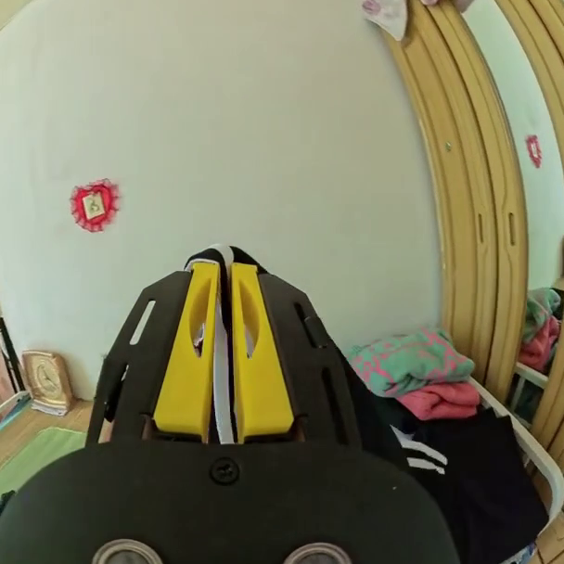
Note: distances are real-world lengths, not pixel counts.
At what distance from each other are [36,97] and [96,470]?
1.633m

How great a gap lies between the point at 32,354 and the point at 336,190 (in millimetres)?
1681

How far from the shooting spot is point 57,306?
3.141ft

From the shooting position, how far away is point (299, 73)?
80.4cm

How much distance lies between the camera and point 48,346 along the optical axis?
996 millimetres

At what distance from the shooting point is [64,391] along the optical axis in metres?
0.987

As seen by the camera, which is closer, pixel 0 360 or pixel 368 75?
pixel 368 75

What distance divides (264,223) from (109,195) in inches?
25.47

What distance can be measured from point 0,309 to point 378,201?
2.096 m

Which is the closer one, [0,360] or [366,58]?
[366,58]

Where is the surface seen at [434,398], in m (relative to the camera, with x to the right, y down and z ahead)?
(0.448, 0.326, 0.656)

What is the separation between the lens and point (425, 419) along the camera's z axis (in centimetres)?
63.0

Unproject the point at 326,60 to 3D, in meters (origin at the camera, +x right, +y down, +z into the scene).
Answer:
(0.219, -0.836, 0.795)

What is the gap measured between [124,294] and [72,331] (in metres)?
0.399

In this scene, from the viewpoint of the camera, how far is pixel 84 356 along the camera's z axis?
39.95 inches

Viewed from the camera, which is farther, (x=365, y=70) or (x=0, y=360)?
(x=0, y=360)

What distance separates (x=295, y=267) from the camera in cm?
96.0

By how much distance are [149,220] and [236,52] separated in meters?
0.759

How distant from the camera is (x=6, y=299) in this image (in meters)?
0.932

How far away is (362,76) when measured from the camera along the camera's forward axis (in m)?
0.815

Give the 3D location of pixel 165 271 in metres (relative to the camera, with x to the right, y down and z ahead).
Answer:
(-0.457, -0.041, 0.958)
